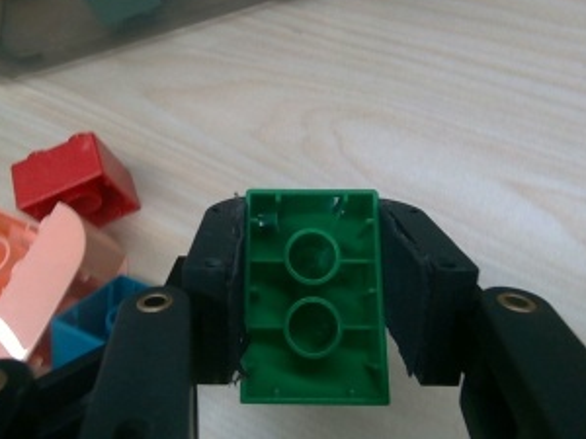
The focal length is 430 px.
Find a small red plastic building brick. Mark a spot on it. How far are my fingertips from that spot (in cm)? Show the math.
Where the fingertips would meet: at (308, 229), depth: about 11.2 cm
Small red plastic building brick: at (73, 174), depth: about 14.4 cm
Forward = object depth - fingertip depth = 14.4 - 11.2 = 3.2 cm
Right of the fingertips: about -7.7 cm
Down from the fingertips: about -1.7 cm
Straight-line distance = sqrt(forward^2 + right^2 + down^2) = sqrt(3.2^2 + (-7.7)^2 + (-1.7)^2) = 8.5 cm
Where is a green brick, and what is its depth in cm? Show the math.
Location: (313, 361)
Opposite edges: (314, 192), (314, 402)
Span in the image = 402 - 192 = 210 px
True span: about 4.4 cm
Depth = focal length * true span / span in the image = 430 * 4.4 / 210 = 9.0 cm
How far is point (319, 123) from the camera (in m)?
0.177
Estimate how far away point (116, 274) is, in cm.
15.3
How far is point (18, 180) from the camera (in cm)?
14.5
